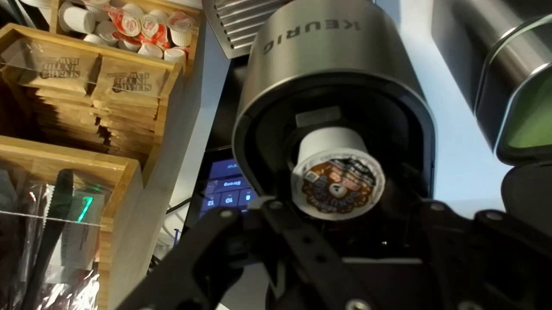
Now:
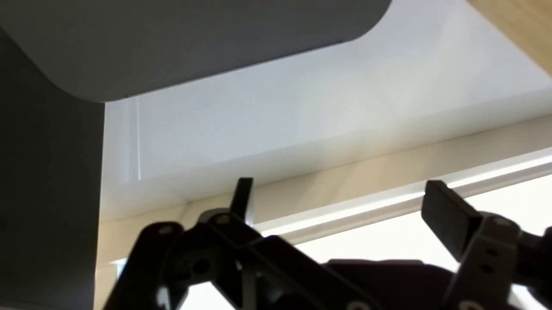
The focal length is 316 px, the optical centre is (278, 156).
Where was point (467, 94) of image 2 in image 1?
out of view
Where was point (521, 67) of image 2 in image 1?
out of view
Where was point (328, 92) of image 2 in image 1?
out of view
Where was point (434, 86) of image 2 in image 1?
out of view
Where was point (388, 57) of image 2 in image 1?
out of view
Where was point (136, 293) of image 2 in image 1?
on the gripper
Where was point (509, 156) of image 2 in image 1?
out of view
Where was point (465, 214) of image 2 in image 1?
on the gripper
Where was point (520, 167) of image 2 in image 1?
out of view
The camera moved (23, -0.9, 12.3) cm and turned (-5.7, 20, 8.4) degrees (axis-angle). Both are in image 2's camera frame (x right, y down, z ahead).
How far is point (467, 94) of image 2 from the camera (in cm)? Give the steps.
Same point in image 1: out of view, so can't triangulate
Estimated depth: about 74.8 cm
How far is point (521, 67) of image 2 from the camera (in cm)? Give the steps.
Same point in image 1: out of view, so can't triangulate
Estimated depth: about 71.8 cm
